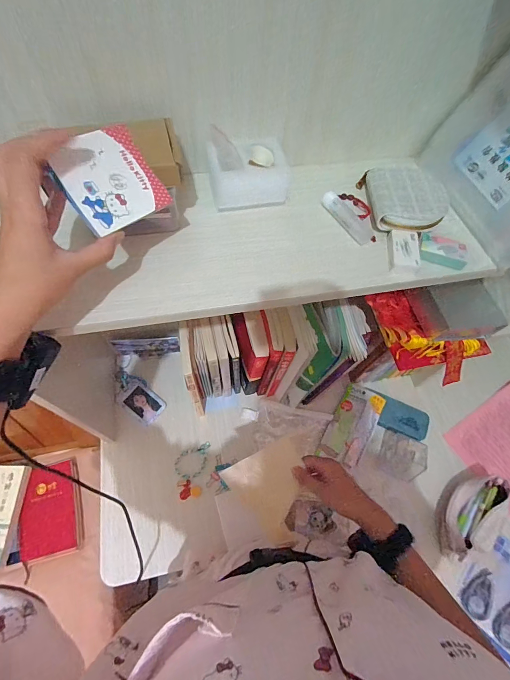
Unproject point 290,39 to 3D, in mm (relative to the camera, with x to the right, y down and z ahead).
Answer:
(37, -310, 343)

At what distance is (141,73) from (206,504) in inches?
28.02

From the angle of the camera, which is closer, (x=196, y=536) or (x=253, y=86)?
(x=253, y=86)

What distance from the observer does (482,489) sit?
69.0 cm

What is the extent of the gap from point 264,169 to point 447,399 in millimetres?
707

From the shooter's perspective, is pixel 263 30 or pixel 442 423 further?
pixel 442 423

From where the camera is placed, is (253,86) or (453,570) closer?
(253,86)

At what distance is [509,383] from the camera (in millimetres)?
804

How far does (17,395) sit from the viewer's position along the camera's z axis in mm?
309

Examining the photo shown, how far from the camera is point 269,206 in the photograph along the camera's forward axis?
0.429m

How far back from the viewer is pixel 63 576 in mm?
859

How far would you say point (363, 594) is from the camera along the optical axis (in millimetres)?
284

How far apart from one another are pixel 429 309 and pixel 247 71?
437 millimetres

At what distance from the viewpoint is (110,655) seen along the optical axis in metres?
0.246

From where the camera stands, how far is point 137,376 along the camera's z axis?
0.816 meters

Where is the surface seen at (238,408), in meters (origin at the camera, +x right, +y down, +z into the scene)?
(-0.039, 0.163, 0.788)

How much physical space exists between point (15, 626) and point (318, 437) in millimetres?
612

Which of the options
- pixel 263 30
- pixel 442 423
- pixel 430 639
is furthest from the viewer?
pixel 442 423

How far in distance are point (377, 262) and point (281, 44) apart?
9.84 inches

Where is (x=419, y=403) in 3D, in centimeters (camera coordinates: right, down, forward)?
(41.2, 16.0, 83.1)

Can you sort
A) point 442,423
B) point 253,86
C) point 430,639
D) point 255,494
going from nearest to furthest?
point 430,639 → point 253,86 → point 255,494 → point 442,423

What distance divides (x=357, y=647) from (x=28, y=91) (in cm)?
57.0

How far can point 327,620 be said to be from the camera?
0.247m
